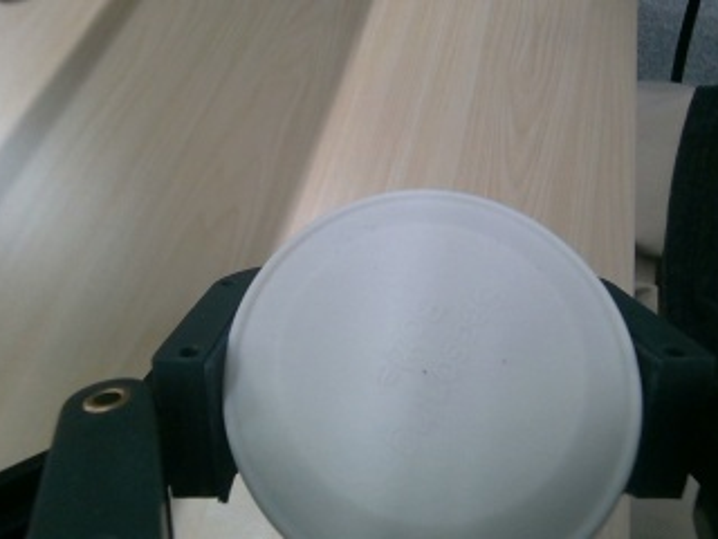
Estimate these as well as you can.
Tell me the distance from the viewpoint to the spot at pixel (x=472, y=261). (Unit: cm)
8
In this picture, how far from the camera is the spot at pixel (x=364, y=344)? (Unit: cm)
8
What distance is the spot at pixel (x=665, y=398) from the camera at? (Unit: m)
0.07
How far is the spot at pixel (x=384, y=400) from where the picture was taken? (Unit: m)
0.07
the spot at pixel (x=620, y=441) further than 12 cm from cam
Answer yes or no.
no
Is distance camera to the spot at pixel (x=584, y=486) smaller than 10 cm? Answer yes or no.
yes
